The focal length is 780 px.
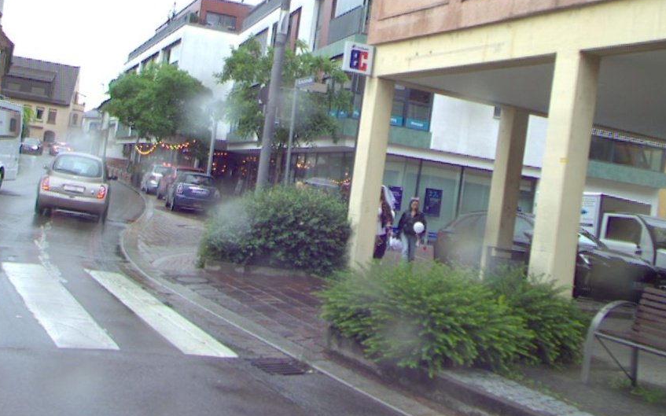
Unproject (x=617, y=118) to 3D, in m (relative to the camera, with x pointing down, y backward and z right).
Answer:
(-1.41, -13.00, 4.56)

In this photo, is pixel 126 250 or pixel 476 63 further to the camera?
pixel 126 250

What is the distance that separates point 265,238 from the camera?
38.3ft

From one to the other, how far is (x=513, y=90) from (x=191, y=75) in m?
36.6

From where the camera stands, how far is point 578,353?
7.41m

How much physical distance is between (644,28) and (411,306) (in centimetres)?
356

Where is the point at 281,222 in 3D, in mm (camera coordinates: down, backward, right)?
(219, -11717, -797)

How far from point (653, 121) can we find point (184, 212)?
58.3ft

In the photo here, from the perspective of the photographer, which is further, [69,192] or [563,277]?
[69,192]

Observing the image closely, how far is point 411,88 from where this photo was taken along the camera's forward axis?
1246 centimetres

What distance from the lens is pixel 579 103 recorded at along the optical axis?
843cm

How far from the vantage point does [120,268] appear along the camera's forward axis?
35.8ft

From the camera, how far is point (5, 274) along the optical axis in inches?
343

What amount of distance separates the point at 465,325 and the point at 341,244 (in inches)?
217

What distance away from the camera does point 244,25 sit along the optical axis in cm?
4646

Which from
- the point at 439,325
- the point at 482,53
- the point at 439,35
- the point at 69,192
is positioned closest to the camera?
the point at 439,325

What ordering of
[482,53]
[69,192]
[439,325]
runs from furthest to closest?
1. [69,192]
2. [482,53]
3. [439,325]

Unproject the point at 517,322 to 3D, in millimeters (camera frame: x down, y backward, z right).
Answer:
(954, -7005, 1586)

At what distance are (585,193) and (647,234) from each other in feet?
23.3

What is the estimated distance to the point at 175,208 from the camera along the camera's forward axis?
2655 centimetres

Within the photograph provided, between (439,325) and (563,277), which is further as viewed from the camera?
(563,277)

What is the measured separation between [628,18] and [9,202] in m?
16.4

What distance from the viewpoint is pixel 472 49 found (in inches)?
390
